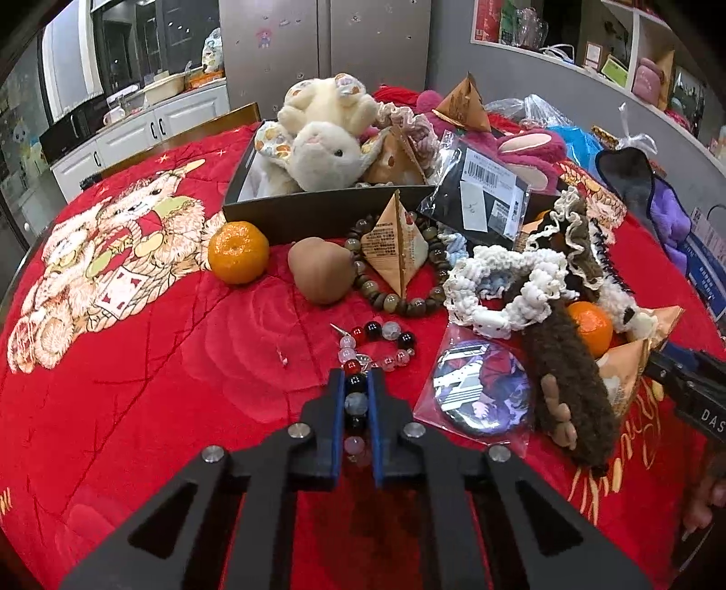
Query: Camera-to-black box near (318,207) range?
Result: 17.0 cm
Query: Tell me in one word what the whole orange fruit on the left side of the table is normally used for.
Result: Eating
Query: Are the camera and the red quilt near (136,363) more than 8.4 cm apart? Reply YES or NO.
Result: YES
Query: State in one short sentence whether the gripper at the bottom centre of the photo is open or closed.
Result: The gripper is nearly closed, with only a narrow gap between its jaws.
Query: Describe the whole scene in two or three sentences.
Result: A table covered with a red quilted cloth holds a dark tray of plush toys, along with orange fruits, beaded strings, brown pyramid-shaped packets and a round picture badge in clear plastic. A black gripper with blue-edged jaws reaches in from the bottom, and part of another dark device is visible at the right. Behind the table are white cabinets, grey doors and cluttered shelves.
